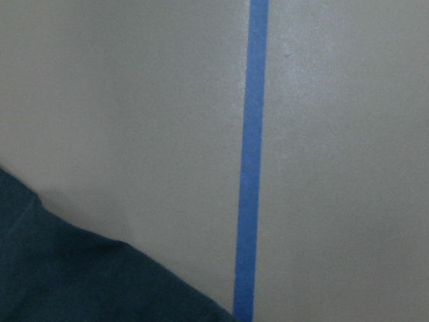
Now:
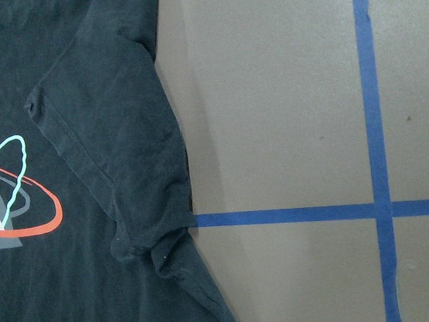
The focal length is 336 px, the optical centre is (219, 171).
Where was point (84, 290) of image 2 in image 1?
out of view
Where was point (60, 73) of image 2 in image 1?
out of view
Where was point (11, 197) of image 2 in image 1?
out of view
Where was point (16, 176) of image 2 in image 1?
out of view
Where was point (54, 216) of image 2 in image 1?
out of view
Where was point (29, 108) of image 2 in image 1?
out of view
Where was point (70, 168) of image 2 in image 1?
out of view
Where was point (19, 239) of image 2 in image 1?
out of view
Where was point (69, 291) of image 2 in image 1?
out of view
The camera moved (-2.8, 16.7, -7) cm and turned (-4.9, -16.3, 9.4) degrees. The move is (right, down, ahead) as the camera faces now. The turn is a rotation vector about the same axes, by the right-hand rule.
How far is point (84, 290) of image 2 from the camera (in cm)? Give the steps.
Match in image 1: out of view, so can't triangulate
Estimated depth ≈ 28.4 cm
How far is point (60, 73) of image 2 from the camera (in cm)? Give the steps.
Match in image 1: out of view, so can't triangulate
Estimated depth ≈ 30.0 cm
